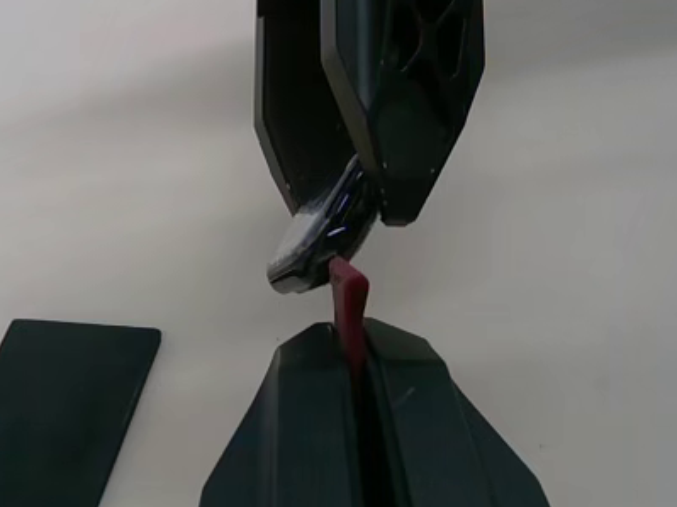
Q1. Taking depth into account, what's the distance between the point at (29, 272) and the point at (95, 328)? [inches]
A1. 1.7 inches

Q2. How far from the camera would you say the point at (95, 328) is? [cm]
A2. 20.8 centimeters

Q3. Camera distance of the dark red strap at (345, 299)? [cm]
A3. 8.1 centimeters

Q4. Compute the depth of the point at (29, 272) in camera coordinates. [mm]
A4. 232 millimeters

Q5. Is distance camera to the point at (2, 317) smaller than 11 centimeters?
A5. no

